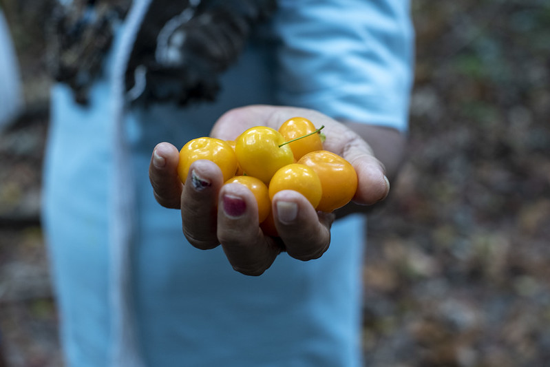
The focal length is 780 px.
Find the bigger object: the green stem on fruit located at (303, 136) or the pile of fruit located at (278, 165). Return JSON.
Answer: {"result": "pile of fruit"}
